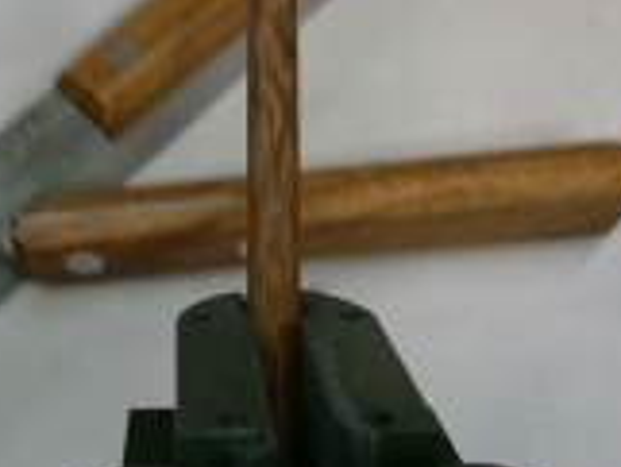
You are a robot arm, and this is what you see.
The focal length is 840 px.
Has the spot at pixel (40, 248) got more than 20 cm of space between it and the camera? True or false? false
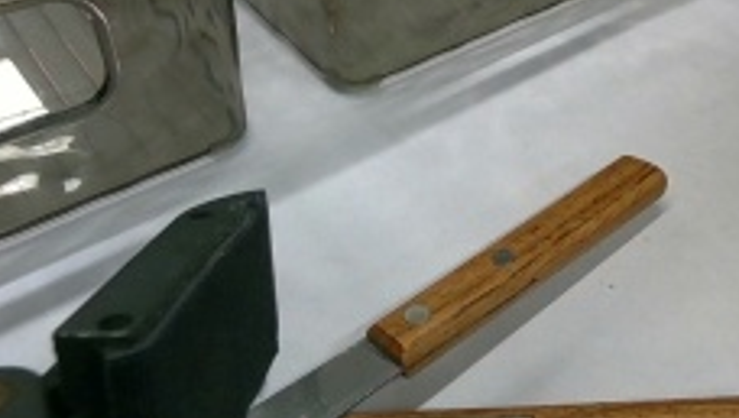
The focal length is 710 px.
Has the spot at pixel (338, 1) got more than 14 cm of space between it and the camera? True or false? true
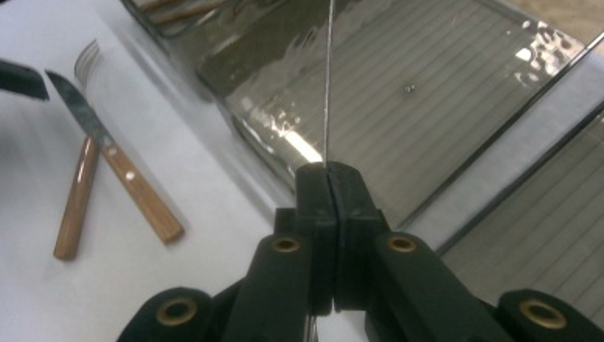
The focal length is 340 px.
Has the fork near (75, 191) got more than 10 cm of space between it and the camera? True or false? true
